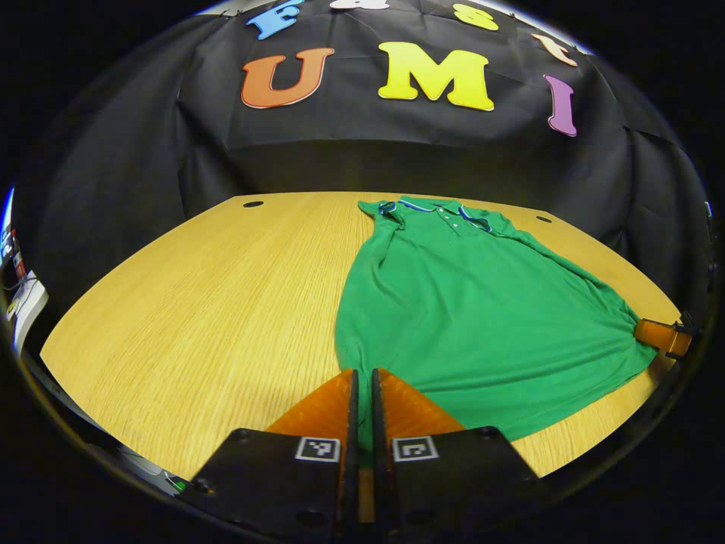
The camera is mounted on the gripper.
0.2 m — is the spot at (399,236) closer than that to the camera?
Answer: No
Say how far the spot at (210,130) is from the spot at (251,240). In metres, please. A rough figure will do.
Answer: About 0.58 m
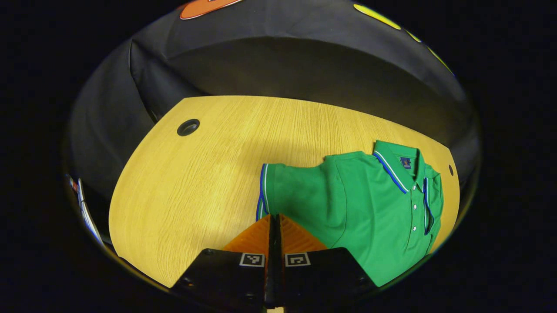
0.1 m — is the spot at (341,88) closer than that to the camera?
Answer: No
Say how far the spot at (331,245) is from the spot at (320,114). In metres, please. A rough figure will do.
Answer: About 0.25 m
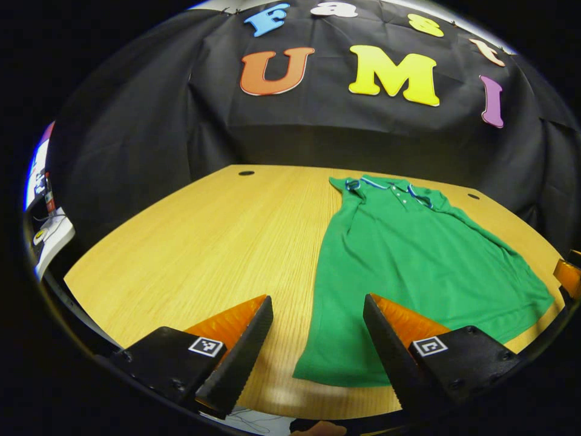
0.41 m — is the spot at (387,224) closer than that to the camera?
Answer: Yes
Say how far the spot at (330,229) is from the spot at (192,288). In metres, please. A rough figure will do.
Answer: About 0.21 m
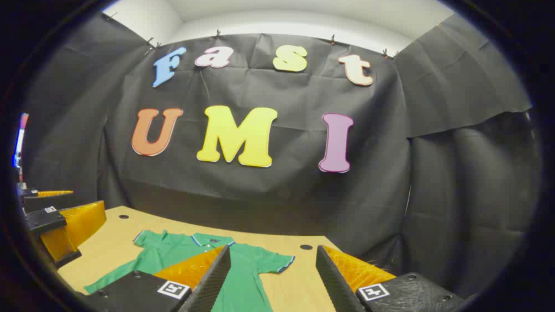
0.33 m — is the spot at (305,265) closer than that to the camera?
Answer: No
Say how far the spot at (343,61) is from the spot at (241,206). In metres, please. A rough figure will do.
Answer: About 1.14 m
